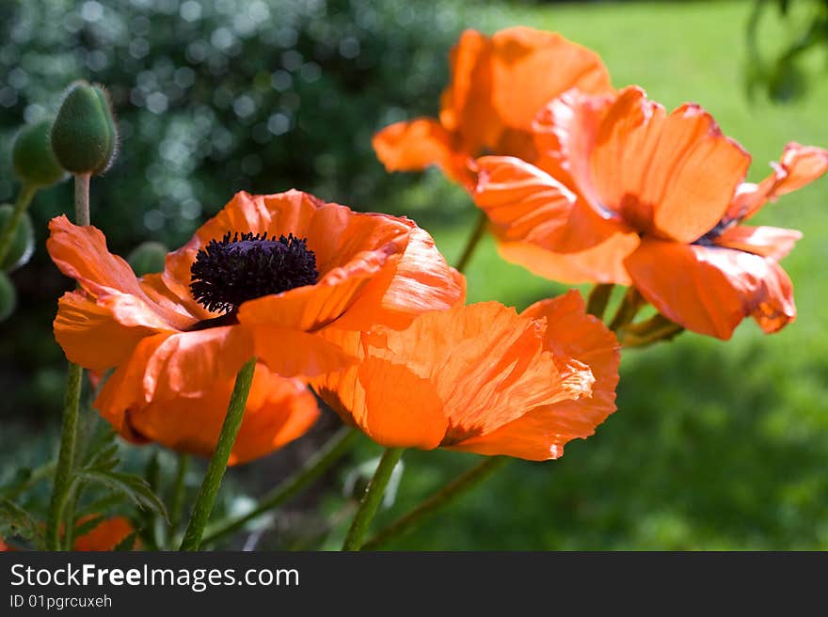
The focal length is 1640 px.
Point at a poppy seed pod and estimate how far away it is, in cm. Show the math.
Position in the image: (85, 131)
Endpoints: (85, 82), (86, 173)
Apparent size = √((86 - 85)² + (173 - 82)²) = 91 px
Physical size ≈ 3.0 cm
Depth = focal length × physical size / apparent size = 1640 × 3.0 / 91 = 54.1 cm
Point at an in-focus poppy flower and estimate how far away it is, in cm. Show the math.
Position in the image: (239, 315)
Endpoints: (70, 357), (442, 259)
Apparent size = √((442 - 70)² + (357 - 259)²) = 385 px
Physical size ≈ 11.3 cm
Depth = focal length × physical size / apparent size = 1640 × 11.3 / 385 = 48.1 cm
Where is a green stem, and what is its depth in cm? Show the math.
Position in the image: (218, 459)
Endpoints: (188, 549), (252, 357)
Apparent size = √((252 - 188)² + (549 - 357)²) = 202 px
Physical size ≈ 5.7 cm
Depth = focal length × physical size / apparent size = 1640 × 5.7 / 202 = 46.3 cm
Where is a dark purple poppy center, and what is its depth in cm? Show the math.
Position in the image: (249, 269)
Endpoints: (190, 282), (315, 256)
Apparent size = √((315 - 190)² + (282 - 256)²) = 128 px
Physical size ≈ 3.9 cm
Depth = focal length × physical size / apparent size = 1640 × 3.9 / 128 = 50.0 cm
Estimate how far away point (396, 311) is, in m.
0.47
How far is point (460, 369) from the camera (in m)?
0.49
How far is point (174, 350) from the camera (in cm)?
45.7
